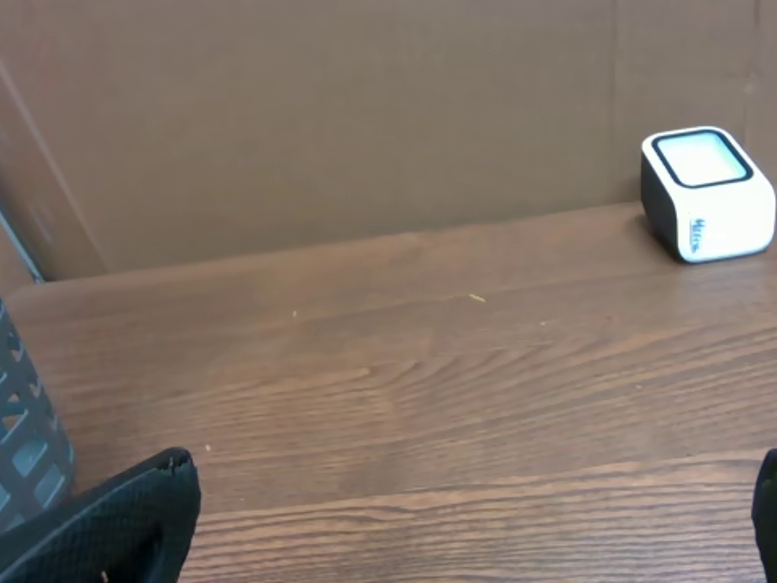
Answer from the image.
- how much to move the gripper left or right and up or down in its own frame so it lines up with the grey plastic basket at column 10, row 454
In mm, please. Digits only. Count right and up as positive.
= -218, -106
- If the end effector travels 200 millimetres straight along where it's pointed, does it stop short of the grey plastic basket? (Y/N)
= N.
